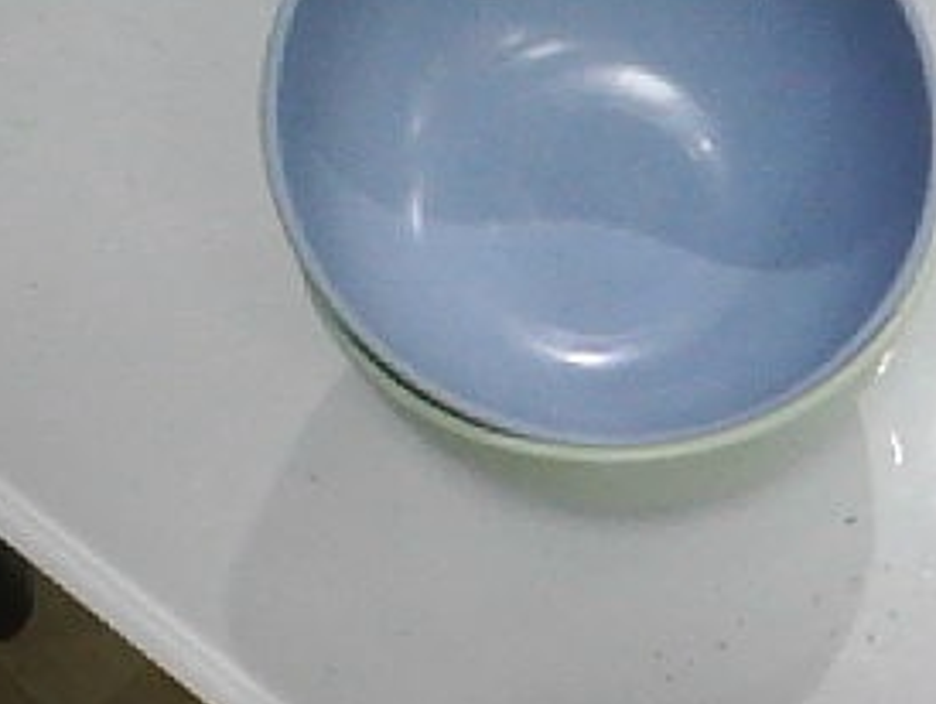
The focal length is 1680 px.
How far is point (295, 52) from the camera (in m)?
0.330
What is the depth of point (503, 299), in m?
0.390
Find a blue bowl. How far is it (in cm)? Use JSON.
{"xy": [599, 104], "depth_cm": 39.1}
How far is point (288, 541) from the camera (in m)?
0.374
